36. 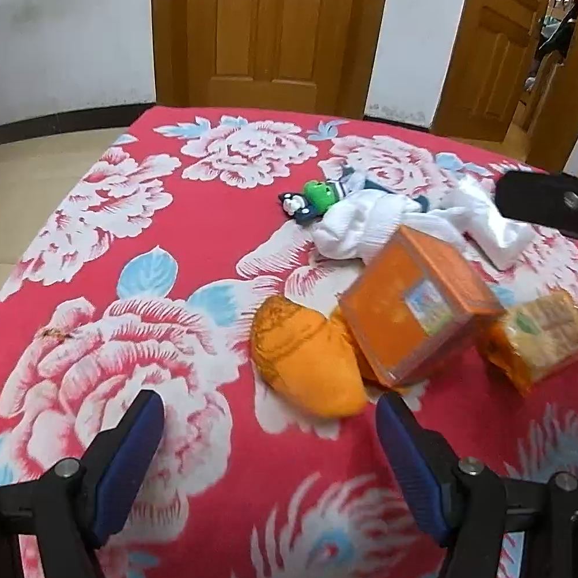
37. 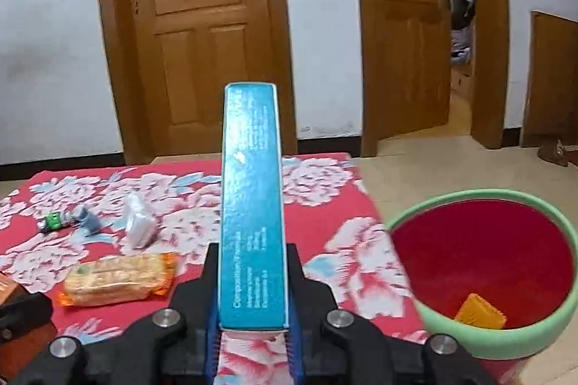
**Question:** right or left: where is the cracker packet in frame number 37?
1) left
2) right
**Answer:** 1)

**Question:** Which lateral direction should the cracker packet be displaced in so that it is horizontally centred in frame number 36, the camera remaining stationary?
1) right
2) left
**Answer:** 2)

